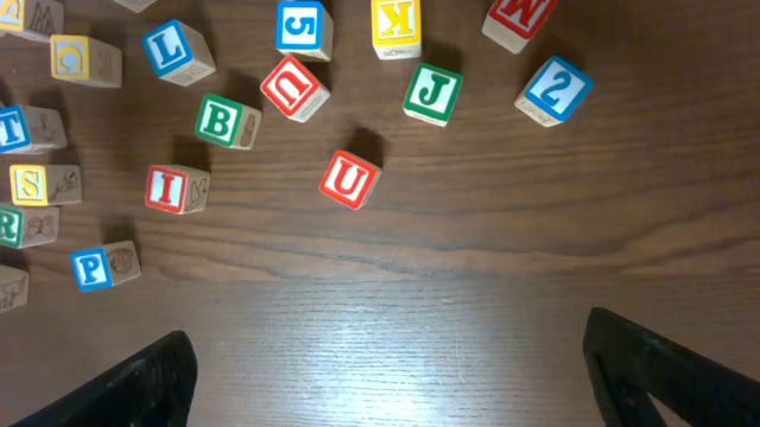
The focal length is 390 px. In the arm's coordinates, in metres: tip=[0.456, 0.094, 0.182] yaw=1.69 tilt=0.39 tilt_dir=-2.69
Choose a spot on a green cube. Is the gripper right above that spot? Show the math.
Green cube: at (436, 83)
Where the gripper would land: (411, 243)
Gap right in the image ≈ 0.016 m
Gap up in the image ≈ 0.105 m
Image right, in the arm's axes = (cos(yaw), sin(yaw)) = (cos(1.69), sin(1.69)) = (-0.119, 0.993)
Image up, in the arm's axes = (-sin(yaw), cos(yaw)) = (-0.993, -0.119)
Move = gap right × image right + gap up × image up = 0.016 × (-0.119, 0.993) + 0.105 × (-0.993, -0.119) = (-0.106, 0.003) m
Goal = tip + move = (0.456, 0.094) + (-0.106, 0.003) = (0.350, 0.097) m
Distance to move = √((-0.106)² + 0.003²) = 0.106 m
Lined up (within 0.02 m)? 0.106 ≥ 0.02, so no
